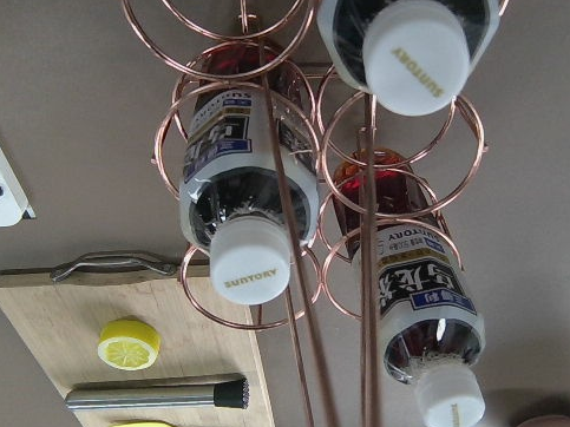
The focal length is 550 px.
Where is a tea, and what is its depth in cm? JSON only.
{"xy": [411, 40], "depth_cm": 19.0}
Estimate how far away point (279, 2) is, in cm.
35.6
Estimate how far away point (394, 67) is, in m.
0.196
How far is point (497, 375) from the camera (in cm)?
64.6
